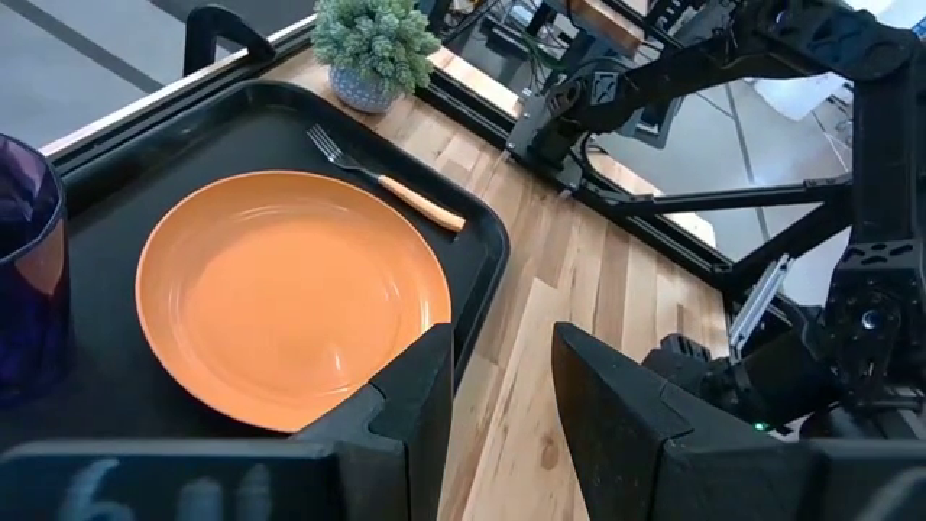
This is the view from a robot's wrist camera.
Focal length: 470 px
Operator: how far is the plate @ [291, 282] away from the gripper tips
(in metres)
Robot: 0.346 m
Operator: How far away is the purple cup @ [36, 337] from the hand's fingertips? (in metres)
Robot: 0.274 m
Operator: I need to line up with the fork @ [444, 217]. How far sideways? (in metres)
Robot: left 0.036 m
Operator: How far is the fork in front of your fingers, counting only the direction they point? (in metres)
Robot: 0.435 m
